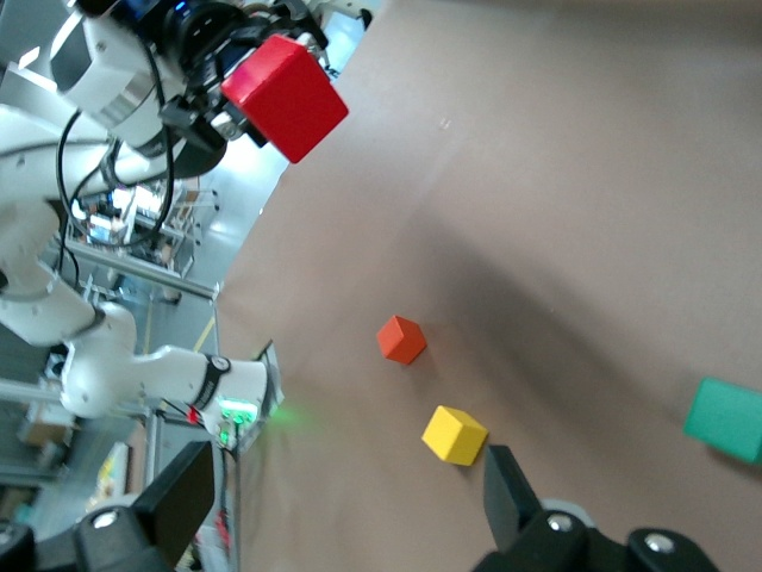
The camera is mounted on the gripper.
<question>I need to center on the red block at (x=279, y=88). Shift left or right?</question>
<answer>left</answer>
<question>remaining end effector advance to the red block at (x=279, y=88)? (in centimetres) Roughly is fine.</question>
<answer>11 cm</answer>
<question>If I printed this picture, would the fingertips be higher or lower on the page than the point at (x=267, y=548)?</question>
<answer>higher</answer>
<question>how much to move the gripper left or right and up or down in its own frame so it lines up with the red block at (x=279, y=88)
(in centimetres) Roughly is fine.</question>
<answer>left by 5 cm and up by 16 cm</answer>
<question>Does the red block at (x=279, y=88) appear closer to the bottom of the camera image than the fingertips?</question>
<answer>no</answer>
